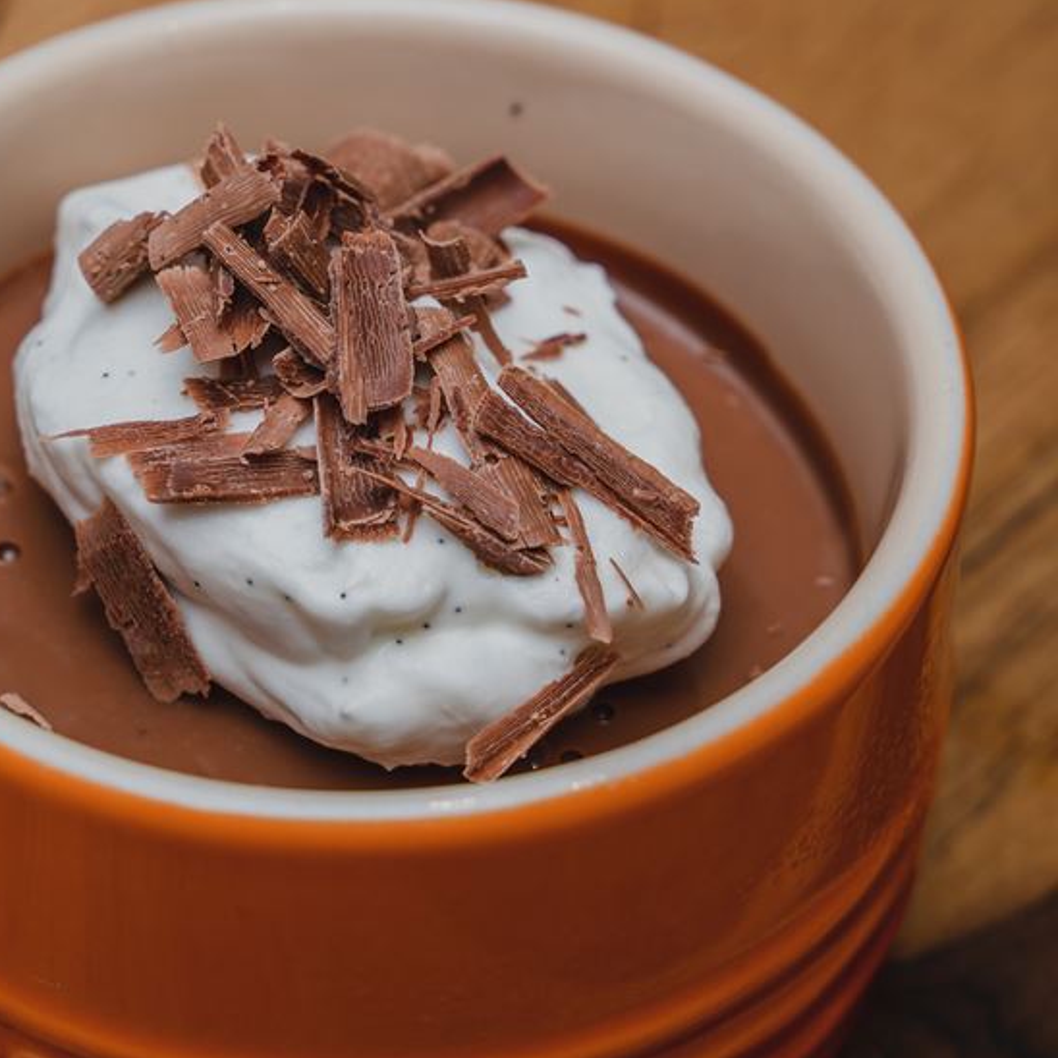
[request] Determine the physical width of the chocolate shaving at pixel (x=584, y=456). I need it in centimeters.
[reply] 0.5 cm
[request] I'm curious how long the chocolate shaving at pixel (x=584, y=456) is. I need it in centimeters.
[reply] 1.9 cm
